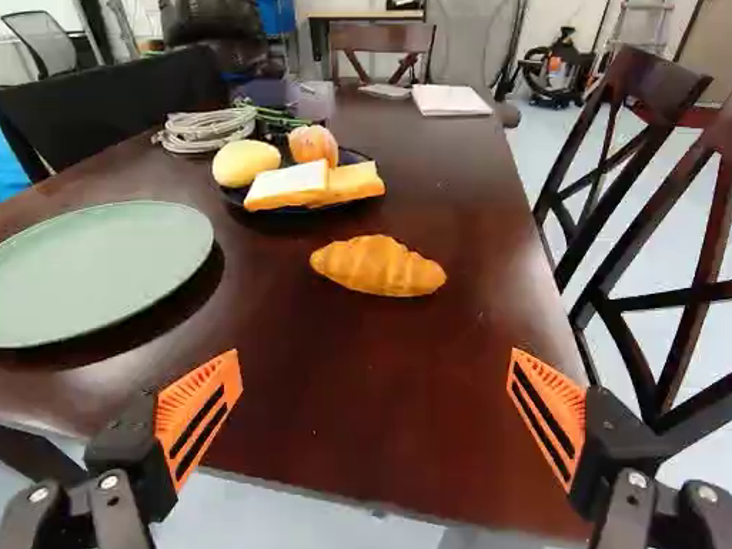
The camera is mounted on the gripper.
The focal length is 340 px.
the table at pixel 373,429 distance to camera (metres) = 0.24
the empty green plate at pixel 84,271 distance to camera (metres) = 0.35
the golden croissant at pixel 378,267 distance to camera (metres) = 0.33
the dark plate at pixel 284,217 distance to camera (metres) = 0.46
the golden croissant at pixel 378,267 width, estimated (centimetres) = 6
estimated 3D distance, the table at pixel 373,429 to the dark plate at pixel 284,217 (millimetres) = 320
